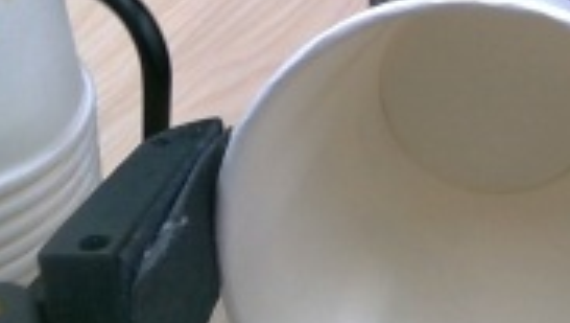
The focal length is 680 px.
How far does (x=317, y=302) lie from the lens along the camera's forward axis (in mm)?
101

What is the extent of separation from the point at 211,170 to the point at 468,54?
6.9cm

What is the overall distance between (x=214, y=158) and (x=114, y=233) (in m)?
0.02

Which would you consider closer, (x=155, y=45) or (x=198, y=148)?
(x=198, y=148)

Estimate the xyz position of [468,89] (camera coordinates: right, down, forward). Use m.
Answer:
(0.039, -0.015, 0.139)

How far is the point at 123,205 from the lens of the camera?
0.254ft

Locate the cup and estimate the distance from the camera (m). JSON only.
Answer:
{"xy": [474, 227], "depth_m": 0.134}

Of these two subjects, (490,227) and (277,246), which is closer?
(277,246)

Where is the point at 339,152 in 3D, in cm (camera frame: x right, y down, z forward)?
(1.0, -0.2, 12.2)

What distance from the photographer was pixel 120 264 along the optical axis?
2.73 inches

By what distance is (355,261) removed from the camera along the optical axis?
114 mm

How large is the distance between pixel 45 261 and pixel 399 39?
0.09 metres

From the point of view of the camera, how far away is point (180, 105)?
13.87 inches

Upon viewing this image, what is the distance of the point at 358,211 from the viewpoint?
12.4cm

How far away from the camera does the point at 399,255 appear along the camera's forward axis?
0.12 m

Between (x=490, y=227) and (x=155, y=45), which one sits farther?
(x=155, y=45)

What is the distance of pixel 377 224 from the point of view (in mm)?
126
